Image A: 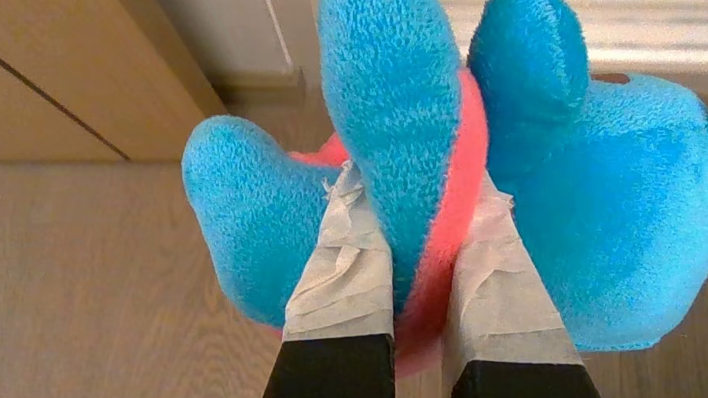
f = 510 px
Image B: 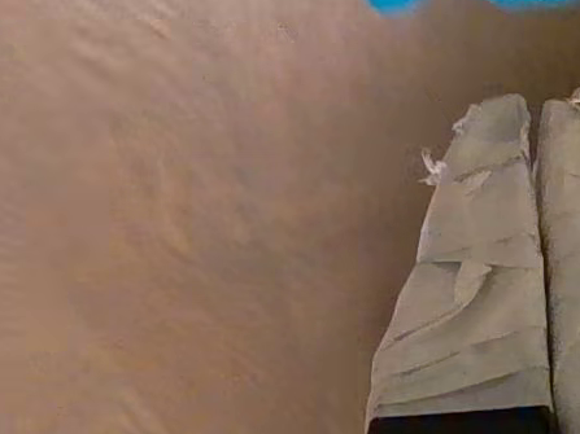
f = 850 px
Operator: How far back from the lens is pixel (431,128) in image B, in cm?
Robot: 50.2 cm
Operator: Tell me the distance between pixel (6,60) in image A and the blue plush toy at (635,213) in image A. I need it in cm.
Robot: 52.6 cm
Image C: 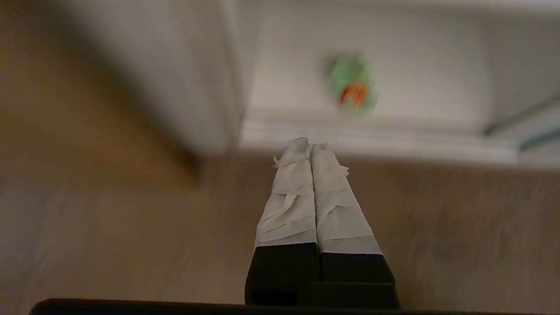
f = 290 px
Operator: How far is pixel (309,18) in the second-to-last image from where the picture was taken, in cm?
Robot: 41.8 cm
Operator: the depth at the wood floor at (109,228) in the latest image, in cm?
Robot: 78.2 cm
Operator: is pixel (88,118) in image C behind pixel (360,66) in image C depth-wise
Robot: no
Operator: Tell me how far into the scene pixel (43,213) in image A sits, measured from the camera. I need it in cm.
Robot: 71.2 cm
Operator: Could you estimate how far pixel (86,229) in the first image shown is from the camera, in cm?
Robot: 70.2 cm
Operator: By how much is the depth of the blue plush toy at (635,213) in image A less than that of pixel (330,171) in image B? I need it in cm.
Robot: 37.1 cm
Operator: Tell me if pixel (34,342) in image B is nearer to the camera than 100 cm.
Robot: yes
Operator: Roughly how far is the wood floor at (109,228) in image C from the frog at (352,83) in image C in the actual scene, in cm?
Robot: 78.5 cm
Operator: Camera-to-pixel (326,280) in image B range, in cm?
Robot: 59.7 cm
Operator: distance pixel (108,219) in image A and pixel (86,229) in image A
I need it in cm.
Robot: 3.2 cm
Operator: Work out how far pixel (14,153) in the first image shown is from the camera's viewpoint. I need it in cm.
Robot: 69.0 cm
